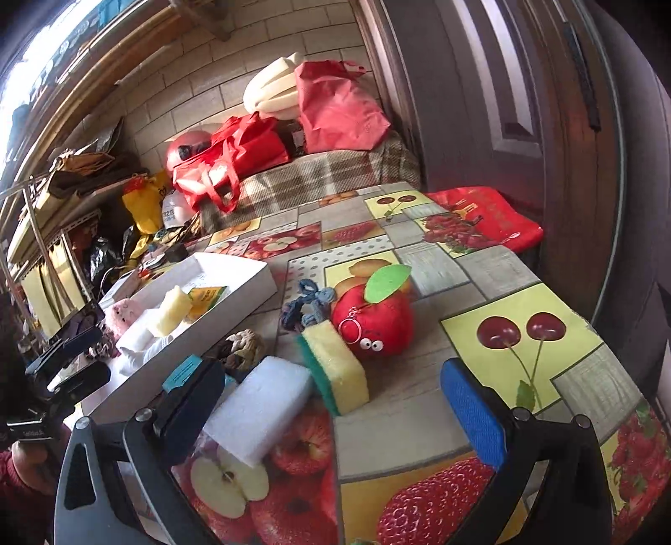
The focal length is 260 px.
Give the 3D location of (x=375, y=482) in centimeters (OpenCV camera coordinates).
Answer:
(2.5, 11.6, 11.8)

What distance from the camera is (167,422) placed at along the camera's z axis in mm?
60

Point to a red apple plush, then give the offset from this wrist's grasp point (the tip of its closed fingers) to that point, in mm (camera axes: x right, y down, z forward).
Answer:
(373, 321), offset (29, -10, 53)

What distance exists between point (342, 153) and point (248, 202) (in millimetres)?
333

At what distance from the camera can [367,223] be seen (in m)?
0.450

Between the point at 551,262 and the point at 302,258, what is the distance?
1.729ft

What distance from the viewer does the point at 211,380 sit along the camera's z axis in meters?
0.093

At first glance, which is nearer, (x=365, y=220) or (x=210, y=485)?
(x=210, y=485)

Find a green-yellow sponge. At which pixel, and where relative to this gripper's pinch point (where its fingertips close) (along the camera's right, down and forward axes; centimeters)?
[336,369], offset (0.1, 1.6, 2.6)

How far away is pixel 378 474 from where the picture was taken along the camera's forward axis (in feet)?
0.399

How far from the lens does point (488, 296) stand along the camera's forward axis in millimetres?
217

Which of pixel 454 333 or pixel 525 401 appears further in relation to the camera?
pixel 454 333

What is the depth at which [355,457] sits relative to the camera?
136mm

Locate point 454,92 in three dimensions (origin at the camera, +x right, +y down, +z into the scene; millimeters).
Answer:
(367, -574, 551)

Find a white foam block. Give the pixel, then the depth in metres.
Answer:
(260, 405), 0.164 metres

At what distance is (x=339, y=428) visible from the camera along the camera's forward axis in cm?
15.7

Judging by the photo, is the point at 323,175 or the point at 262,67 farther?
the point at 262,67

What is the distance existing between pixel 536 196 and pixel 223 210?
0.886 m

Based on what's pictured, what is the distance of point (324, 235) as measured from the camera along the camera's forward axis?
45.3 centimetres

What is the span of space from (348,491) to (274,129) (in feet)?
3.036
